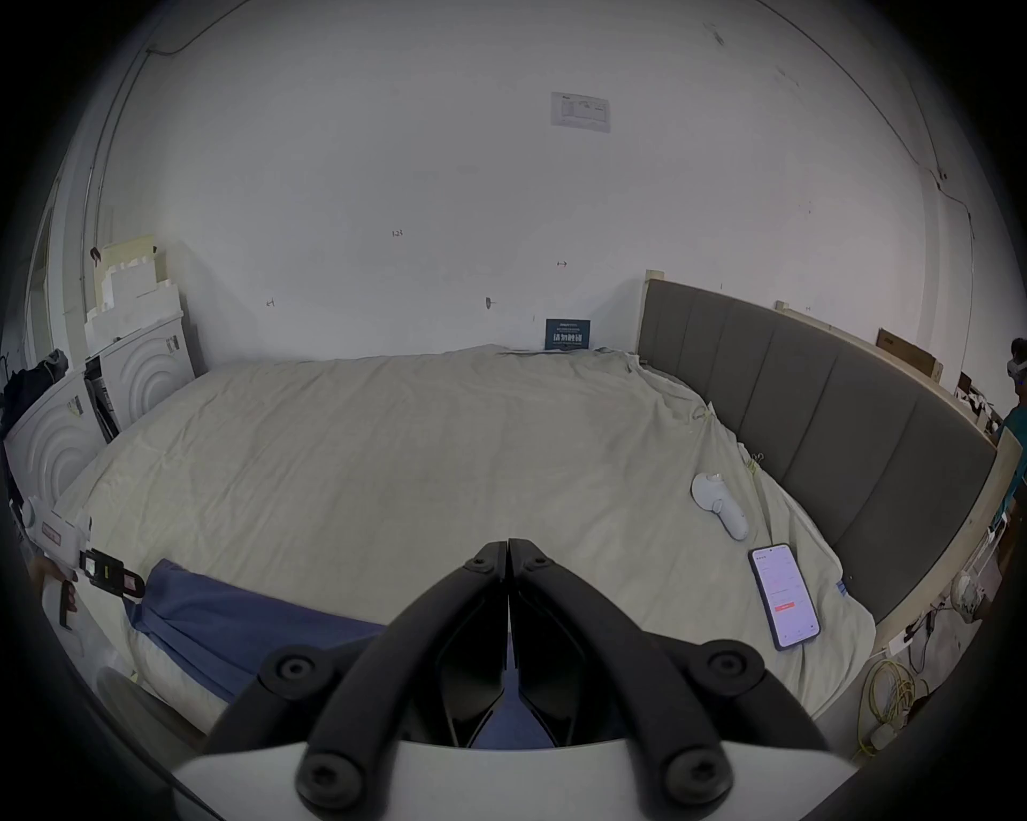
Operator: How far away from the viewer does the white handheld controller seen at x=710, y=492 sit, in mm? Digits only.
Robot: 409
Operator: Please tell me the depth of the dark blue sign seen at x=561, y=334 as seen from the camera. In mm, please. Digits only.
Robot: 1159
